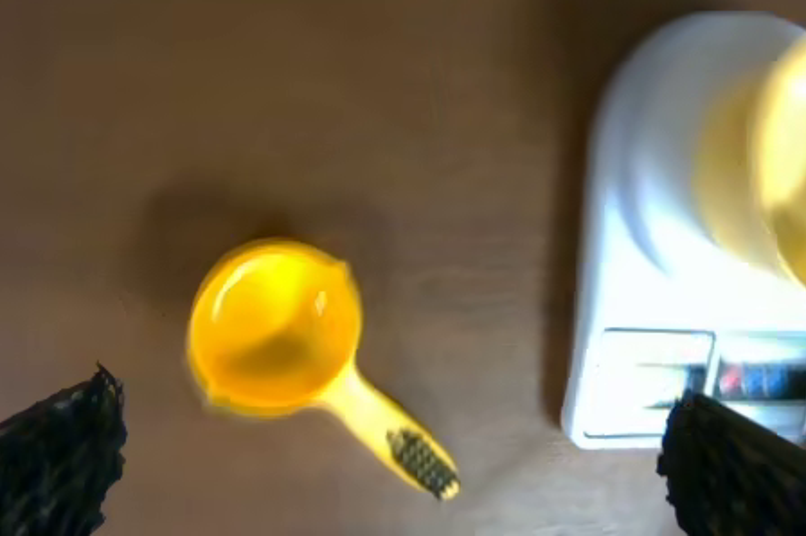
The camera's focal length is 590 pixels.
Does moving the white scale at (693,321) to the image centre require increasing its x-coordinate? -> no
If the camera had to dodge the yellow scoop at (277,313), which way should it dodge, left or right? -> right
